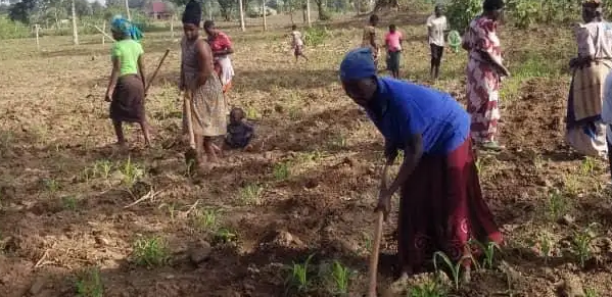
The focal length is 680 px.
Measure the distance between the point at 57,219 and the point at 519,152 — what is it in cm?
378

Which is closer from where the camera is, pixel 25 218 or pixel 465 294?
pixel 465 294

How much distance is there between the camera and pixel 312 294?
3458 millimetres

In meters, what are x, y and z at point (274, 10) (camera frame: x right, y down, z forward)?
(-2.56, -11.40, 56.88)

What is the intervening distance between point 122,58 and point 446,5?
13.6m

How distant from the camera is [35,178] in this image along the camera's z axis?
6.56m

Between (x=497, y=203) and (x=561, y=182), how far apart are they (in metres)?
0.64

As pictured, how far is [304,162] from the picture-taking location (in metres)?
6.30

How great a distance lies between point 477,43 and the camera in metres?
5.71

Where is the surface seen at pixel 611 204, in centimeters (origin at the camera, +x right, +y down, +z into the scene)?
(200, 37, 432)

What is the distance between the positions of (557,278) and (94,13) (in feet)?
197

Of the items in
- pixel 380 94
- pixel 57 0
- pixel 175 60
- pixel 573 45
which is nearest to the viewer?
pixel 380 94

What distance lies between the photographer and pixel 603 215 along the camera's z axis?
4187mm

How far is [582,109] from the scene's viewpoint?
16.7ft

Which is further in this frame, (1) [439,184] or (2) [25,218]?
(2) [25,218]

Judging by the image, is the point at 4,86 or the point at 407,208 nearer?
the point at 407,208

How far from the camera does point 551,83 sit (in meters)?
9.60

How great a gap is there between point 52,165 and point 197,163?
168cm

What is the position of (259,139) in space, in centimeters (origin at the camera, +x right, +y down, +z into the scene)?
(-50, -10, 755)

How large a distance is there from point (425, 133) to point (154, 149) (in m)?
4.66

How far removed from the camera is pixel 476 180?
3.53 meters

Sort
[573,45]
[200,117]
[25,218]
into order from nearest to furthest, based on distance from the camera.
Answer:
[25,218], [200,117], [573,45]

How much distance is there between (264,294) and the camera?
3.53 meters
